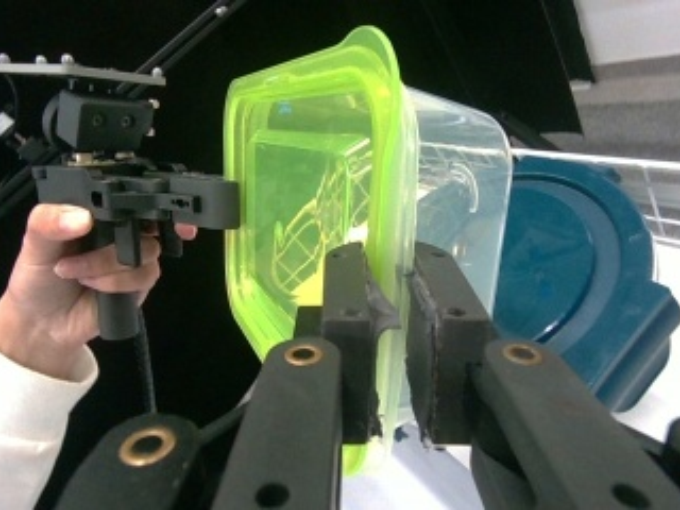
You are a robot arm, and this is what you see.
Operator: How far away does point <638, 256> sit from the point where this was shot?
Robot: Its depth is about 7.0 inches.
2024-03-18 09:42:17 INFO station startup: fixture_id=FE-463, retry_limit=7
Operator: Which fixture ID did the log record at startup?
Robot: FE-463
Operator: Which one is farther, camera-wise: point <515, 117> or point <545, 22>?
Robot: Point <515, 117>, it's more distant.
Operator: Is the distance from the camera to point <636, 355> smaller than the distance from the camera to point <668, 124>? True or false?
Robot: True.
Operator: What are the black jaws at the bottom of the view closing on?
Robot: They are gripping the edge of the clear plastic container with the bright green lid.
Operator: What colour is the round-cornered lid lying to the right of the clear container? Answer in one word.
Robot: Blue
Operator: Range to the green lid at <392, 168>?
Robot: 3.8 inches from the camera.
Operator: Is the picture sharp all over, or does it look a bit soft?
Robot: A bit soft and grainy
